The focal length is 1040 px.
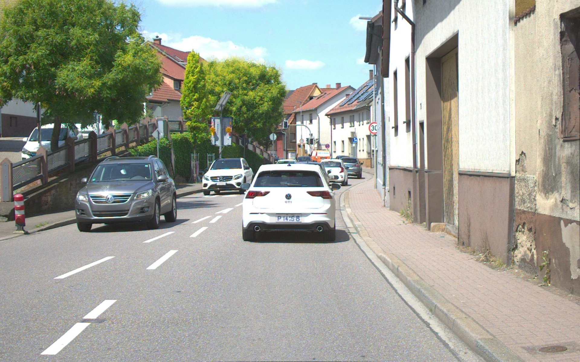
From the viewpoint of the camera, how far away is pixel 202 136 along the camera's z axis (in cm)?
6011

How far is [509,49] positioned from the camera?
12.8m

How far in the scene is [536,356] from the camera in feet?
24.3

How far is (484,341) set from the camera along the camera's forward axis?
26.7ft

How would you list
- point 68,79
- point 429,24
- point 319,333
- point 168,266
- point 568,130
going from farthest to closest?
point 68,79, point 429,24, point 168,266, point 568,130, point 319,333

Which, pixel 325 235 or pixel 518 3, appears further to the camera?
pixel 325 235

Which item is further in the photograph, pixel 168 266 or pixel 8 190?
pixel 8 190

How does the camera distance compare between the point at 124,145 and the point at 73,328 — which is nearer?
the point at 73,328

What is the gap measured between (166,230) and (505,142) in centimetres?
1116

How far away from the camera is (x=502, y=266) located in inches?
496

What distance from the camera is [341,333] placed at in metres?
9.07

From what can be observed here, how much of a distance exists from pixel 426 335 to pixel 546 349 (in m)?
1.51

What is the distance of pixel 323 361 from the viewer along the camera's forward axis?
25.8 feet

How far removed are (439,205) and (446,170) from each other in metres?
0.69

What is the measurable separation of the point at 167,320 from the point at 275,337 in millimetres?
1375

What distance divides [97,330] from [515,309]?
12.5ft

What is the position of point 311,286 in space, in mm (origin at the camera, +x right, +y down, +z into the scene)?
(285, 1308, 12450)

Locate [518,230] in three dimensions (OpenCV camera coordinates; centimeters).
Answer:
(273, 63, 1224)

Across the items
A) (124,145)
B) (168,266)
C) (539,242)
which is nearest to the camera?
(539,242)

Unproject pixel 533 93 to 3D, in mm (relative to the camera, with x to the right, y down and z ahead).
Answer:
(2764, -946, 11668)

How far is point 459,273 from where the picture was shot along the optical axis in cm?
1257

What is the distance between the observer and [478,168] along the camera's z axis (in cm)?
1523

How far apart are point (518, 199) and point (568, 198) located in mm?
2133
